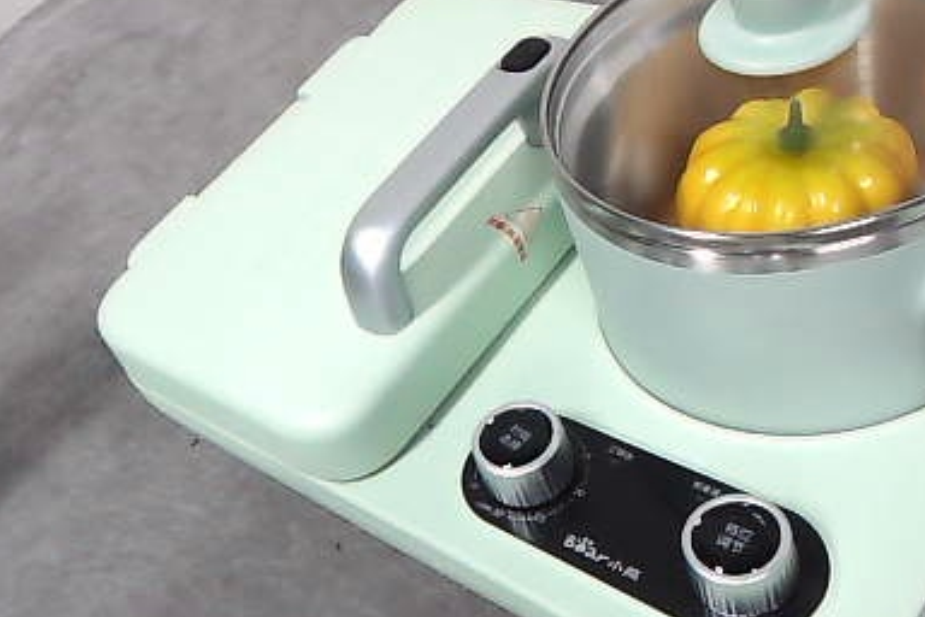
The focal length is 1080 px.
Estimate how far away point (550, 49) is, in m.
0.418
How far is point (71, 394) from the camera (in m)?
0.584
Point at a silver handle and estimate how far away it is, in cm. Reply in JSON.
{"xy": [502, 100], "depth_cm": 40.8}
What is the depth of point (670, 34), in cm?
37.8
